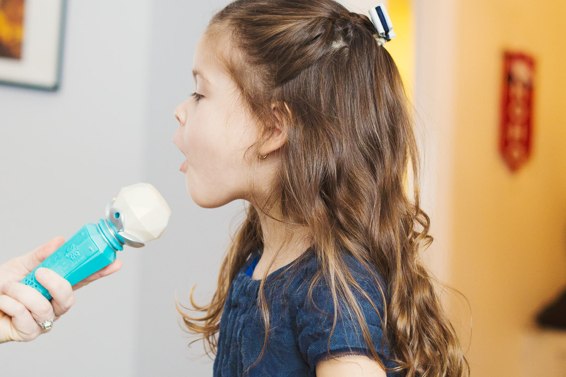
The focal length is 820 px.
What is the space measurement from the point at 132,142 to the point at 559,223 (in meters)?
1.91

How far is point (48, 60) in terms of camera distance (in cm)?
222

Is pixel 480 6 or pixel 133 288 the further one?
pixel 480 6

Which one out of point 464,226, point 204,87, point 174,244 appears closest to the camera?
point 204,87

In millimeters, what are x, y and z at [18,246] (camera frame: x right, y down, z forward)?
(-710, 157, 2164)

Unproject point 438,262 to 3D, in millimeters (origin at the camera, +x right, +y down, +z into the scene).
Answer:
(526, 250, 2842)

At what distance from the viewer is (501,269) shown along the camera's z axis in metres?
3.21

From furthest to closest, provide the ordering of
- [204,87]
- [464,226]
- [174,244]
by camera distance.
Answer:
[464,226]
[174,244]
[204,87]

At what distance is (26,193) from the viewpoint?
2180 millimetres

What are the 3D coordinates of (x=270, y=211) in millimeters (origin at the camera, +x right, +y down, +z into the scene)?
(-15, 28, 988)

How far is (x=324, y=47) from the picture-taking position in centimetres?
96

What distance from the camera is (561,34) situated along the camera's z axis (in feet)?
11.4

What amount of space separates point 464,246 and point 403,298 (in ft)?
7.43

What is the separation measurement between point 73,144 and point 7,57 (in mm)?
294

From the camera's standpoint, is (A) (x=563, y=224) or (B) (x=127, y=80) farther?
(A) (x=563, y=224)

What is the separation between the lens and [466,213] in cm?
312

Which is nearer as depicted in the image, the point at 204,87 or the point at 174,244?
the point at 204,87

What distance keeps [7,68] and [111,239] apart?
1553 millimetres

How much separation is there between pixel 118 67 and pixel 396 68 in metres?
1.47

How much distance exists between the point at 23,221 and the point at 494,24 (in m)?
2.00

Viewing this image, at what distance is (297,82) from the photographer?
37.3 inches

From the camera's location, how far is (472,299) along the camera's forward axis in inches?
123

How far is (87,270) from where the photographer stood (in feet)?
2.54
